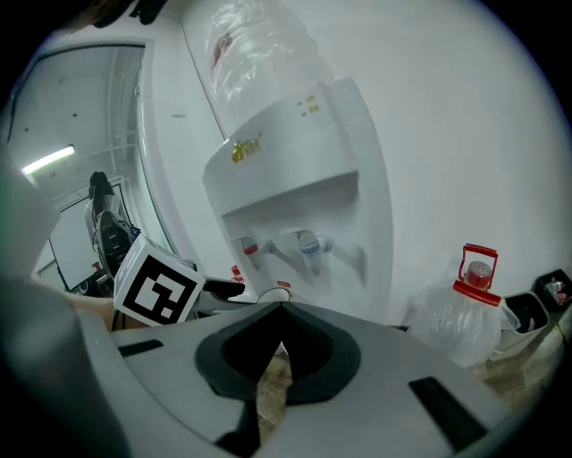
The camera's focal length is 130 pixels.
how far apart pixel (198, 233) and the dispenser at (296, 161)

Somewhere around 25.2in.

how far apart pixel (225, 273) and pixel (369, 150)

Somewhere around 30.0in.

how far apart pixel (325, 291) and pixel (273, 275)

Somewhere around 4.6in.

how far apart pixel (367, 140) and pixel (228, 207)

Somewhere around 8.5in.

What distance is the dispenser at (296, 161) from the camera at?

Estimated at 5.3in.

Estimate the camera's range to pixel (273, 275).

Roughly 11.1in.

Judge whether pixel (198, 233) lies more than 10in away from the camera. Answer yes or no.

yes

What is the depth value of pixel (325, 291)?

It's roughly 8.8in from the lens.

